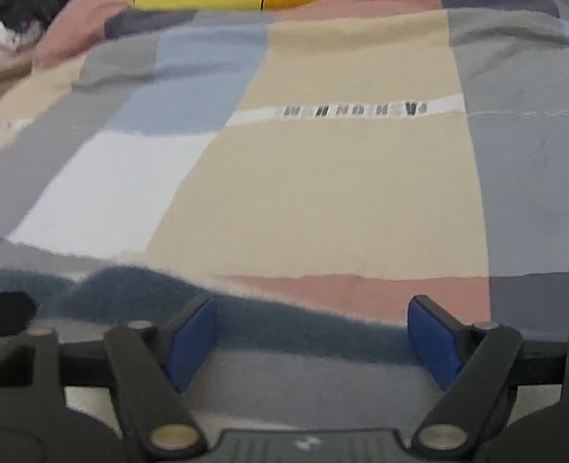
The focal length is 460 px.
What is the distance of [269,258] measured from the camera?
304 mm

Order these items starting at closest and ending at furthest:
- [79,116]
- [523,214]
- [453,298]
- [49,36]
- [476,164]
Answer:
[453,298] → [523,214] → [476,164] → [79,116] → [49,36]

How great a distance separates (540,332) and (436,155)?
0.591 feet

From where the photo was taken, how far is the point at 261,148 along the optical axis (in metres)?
0.407

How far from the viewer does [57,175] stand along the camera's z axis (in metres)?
0.441

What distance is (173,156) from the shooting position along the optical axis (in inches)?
16.71

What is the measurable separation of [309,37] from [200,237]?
0.373m

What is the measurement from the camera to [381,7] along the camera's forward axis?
0.599m

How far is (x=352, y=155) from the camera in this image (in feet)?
1.231

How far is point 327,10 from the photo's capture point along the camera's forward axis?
633mm

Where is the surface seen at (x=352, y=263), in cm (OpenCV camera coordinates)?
(4.3, 2.0, 28.8)

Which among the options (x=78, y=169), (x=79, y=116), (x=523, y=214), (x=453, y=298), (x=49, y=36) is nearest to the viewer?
(x=453, y=298)

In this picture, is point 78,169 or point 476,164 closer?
point 476,164

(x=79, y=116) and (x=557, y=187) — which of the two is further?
(x=79, y=116)

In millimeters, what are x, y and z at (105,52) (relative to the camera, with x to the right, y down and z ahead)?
(-298, -287, 669)

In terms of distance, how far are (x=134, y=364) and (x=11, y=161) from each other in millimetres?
529

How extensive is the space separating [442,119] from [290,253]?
0.669 feet

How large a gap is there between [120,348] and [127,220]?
28.8cm

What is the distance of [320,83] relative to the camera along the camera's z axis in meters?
0.492

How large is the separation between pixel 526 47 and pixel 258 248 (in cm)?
44.1

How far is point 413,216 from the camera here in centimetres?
30.7

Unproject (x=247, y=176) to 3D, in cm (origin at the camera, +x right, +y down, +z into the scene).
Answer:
(-3.1, -4.6, 37.8)

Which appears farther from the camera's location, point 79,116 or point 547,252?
point 79,116
